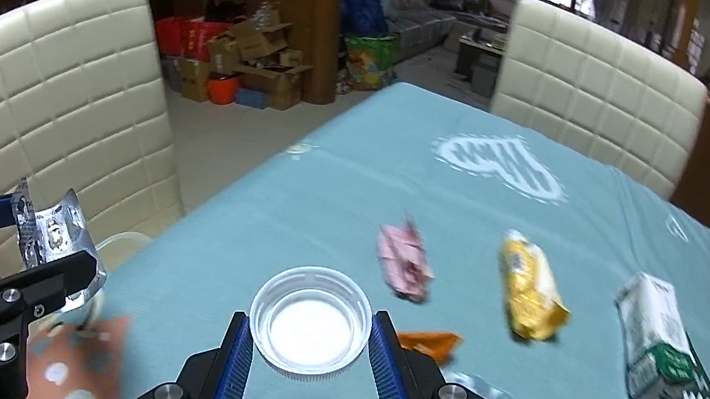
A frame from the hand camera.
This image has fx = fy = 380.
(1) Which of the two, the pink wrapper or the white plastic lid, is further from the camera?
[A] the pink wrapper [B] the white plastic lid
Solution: [A] the pink wrapper
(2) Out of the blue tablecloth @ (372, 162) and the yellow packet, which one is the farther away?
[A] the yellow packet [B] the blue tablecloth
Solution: [B] the blue tablecloth
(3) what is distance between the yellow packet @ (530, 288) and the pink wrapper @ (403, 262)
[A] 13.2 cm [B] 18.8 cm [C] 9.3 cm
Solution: [C] 9.3 cm
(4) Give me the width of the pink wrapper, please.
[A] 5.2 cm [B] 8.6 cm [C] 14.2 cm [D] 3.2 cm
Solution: [D] 3.2 cm
